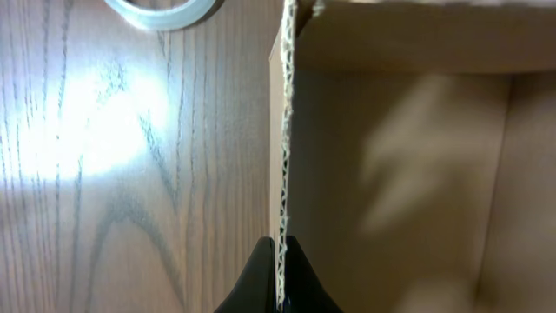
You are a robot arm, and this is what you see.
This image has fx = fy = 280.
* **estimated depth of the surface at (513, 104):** 21.0 cm
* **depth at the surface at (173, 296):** 22.4 cm
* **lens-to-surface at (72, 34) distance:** 20.7 cm
